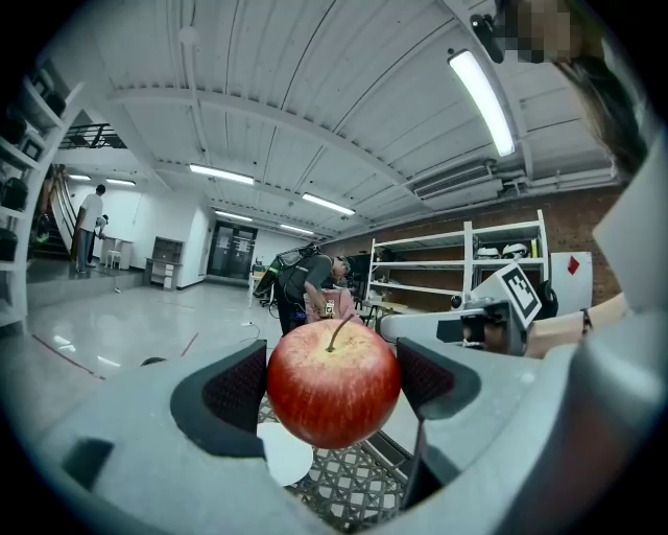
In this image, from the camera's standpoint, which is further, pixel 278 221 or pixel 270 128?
pixel 278 221

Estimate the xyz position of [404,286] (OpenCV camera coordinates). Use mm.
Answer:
(1322, 452, 2785)

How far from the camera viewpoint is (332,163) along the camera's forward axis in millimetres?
2529

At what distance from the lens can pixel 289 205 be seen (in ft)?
14.668

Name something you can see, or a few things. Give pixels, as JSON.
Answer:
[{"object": "plate", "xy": [280, 460]}, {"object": "apple", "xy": [334, 385]}]

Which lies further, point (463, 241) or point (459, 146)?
point (463, 241)

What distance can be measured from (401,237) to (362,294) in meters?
1.814

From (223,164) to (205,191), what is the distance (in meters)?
2.013

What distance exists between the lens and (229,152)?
222.2cm

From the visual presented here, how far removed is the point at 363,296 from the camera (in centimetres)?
422.0

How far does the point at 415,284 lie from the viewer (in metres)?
3.172

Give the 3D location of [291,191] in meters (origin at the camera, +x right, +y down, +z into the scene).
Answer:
(-1.044, -1.766, 3.661)

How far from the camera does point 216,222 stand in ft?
16.478

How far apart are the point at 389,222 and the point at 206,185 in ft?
17.116

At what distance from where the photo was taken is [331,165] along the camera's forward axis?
2.586 metres

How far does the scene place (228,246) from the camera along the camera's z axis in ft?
16.705

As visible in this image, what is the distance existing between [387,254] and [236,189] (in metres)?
4.268

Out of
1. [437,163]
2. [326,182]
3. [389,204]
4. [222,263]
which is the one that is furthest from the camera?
[222,263]
